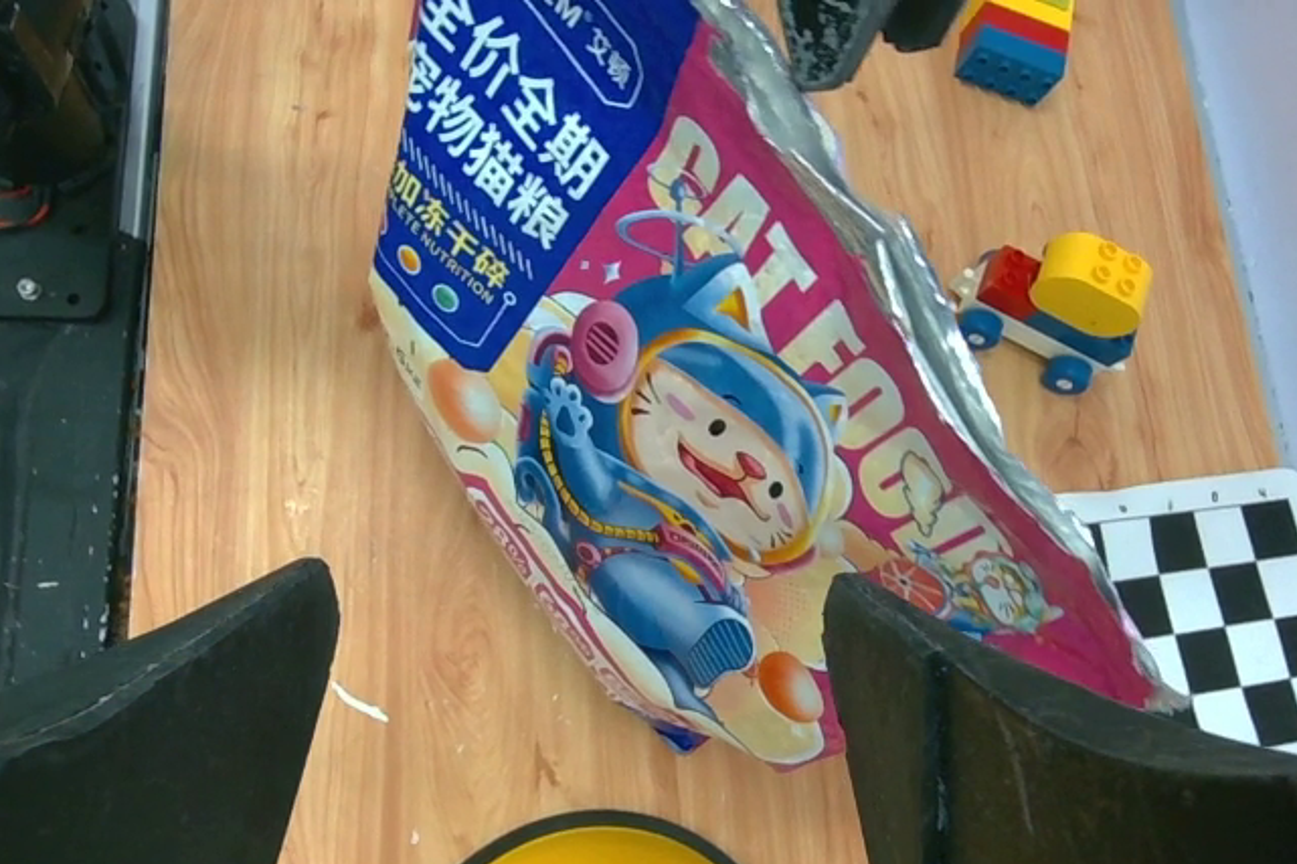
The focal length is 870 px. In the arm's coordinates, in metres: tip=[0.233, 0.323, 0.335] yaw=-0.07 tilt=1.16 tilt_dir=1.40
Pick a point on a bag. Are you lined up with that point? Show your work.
Bag: pixel (686, 365)
Where the gripper would land if lowered vertically: (468, 676)
Error right in the image ≈ 0.049 m
Error up in the image ≈ 0.081 m
Image right, in the arm's axes = (cos(yaw), sin(yaw)) = (cos(-0.07), sin(-0.07)) = (0.998, -0.070)
Image up, in the arm's axes = (-sin(yaw), cos(yaw)) = (0.070, 0.998)
Move = error right · image right + error up · image up = 0.049 · (0.998, -0.070) + 0.081 · (0.070, 0.998) = (0.055, 0.077) m
New position = tip + move = (0.233, 0.323) + (0.055, 0.077) = (0.288, 0.400) m
Distance to move = √(0.055² + 0.077²) = 0.095 m
Lined up (within 0.02 m)? 0.095 ≥ 0.02, so no
